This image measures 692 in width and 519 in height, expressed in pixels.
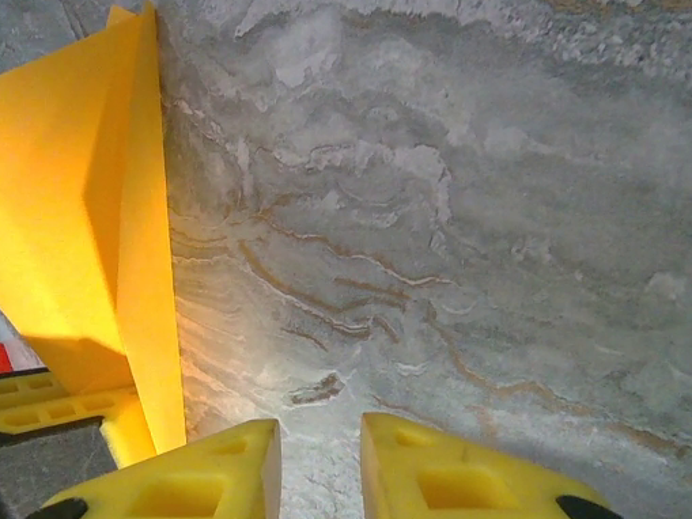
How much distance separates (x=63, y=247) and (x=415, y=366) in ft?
0.381

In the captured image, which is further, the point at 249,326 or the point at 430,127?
the point at 249,326

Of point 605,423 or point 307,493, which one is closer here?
point 605,423

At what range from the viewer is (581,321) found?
0.326ft

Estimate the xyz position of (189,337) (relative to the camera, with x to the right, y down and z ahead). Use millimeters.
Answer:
(-58, 29, 195)

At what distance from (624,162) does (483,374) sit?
0.168ft

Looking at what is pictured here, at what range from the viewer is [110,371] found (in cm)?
18.3

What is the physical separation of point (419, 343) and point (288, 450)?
69mm

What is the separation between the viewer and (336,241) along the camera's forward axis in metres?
0.136

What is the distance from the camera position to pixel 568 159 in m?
0.095

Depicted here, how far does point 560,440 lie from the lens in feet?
0.352

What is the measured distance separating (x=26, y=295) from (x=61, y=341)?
19 millimetres

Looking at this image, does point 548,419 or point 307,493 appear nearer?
point 548,419

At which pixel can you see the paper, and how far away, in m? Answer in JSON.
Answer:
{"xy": [30, 200], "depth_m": 0.157}

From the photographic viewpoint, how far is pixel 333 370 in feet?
0.480

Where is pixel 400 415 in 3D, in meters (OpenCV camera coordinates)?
(0.013, 0.039, 0.134)

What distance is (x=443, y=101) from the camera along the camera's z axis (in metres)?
0.108

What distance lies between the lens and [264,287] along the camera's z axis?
0.159m
